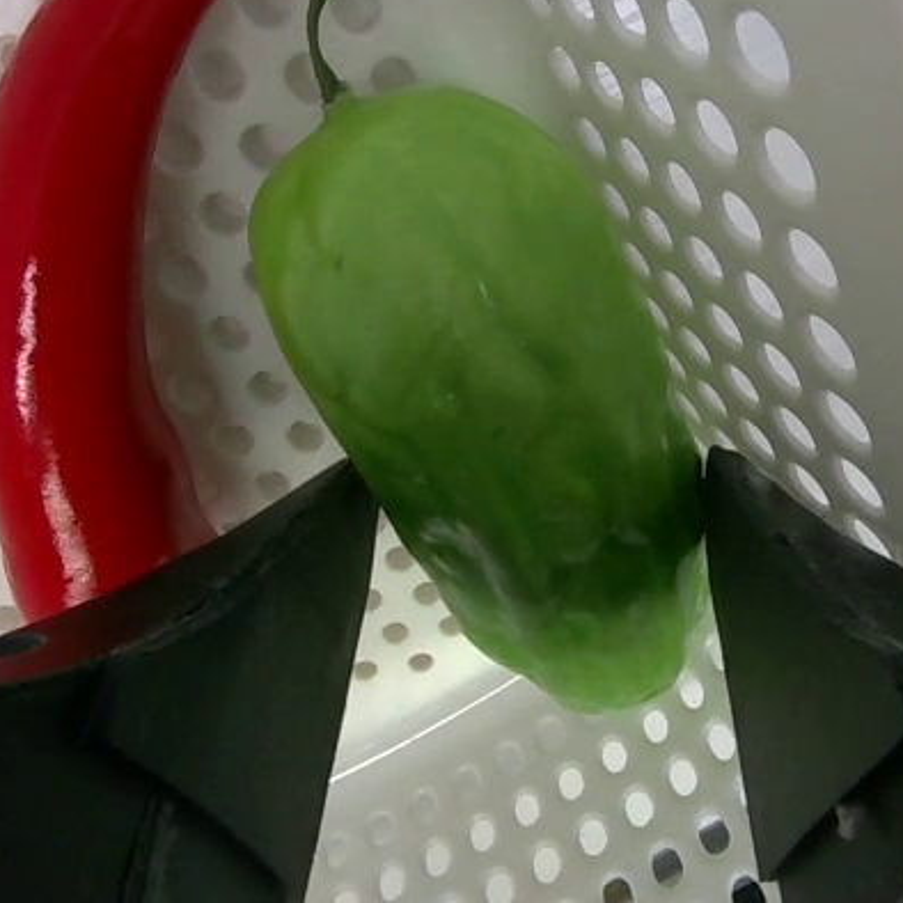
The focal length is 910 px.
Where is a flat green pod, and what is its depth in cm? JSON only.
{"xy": [475, 374], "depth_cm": 10.8}
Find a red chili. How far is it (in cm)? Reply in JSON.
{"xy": [63, 308], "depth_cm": 11.4}
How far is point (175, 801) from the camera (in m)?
0.074
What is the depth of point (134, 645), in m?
0.072
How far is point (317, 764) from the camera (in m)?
0.114
